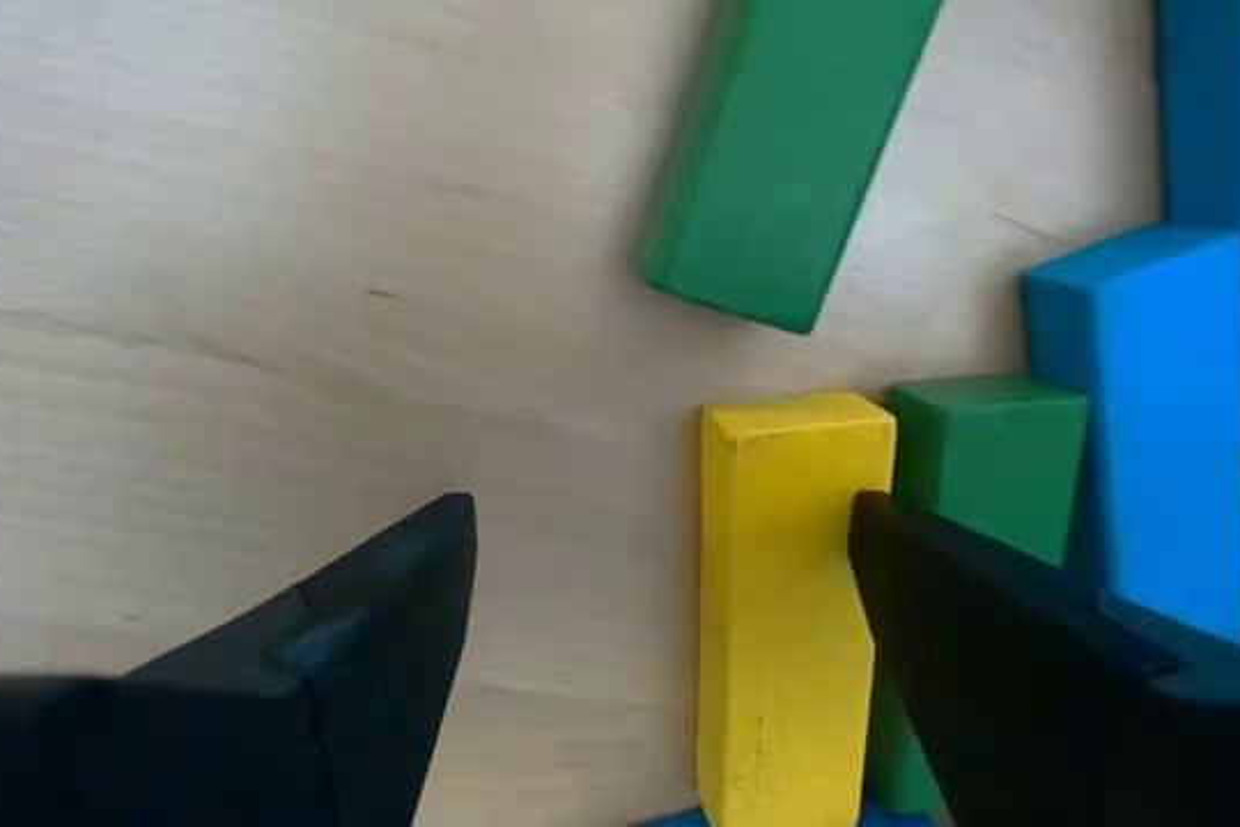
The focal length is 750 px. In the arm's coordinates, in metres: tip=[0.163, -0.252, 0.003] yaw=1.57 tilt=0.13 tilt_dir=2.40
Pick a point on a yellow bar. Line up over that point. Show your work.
Yellow bar: at (788, 591)
Spot straight below the gripper: (647, 507)
Gap right in the picture ≈ 0.019 m
Gap up in the picture ≈ -0.008 m
Picture right, in the arm's axes = (cos(yaw), sin(yaw)) = (cos(1.57), sin(1.57)) = (0.001, 1.000)
Picture up, in the arm's axes = (-sin(yaw), cos(yaw)) = (-1.000, 0.001)
Move = gap right · picture right + gap up · picture up = 0.019 · (0.001, 1.000) + (-0.008) · (-1.000, 0.001) = (0.008, 0.019) m
New position = tip + move = (0.163, -0.252) + (0.008, 0.019) = (0.171, -0.233) m
Length of the move = √(0.008² + 0.019²) = 0.021 m
Already lined up (within 0.02 m)? 0.021 ≥ 0.02, so no
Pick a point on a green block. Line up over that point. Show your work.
Green block: at (1011, 467)
Spot straight below the gripper: (647, 507)
Gap right in the picture ≈ 0.052 m
Gap up in the picture ≈ 0.010 m
Picture right, in the arm's axes = (cos(yaw), sin(yaw)) = (cos(1.57), sin(1.57)) = (0.001, 1.000)
Picture up, in the arm's axes = (-sin(yaw), cos(yaw)) = (-1.000, 0.001)
Move = gap right · picture right + gap up · picture up = 0.052 · (0.001, 1.000) + 0.010 · (-1.000, 0.001) = (-0.010, 0.052) m
New position = tip + move = (0.163, -0.252) + (-0.010, 0.052) = (0.153, -0.200) m
Length of the move = √((-0.010)² + 0.052²) = 0.053 m
Already lined up (within 0.02 m)? 0.053 ≥ 0.02, so no
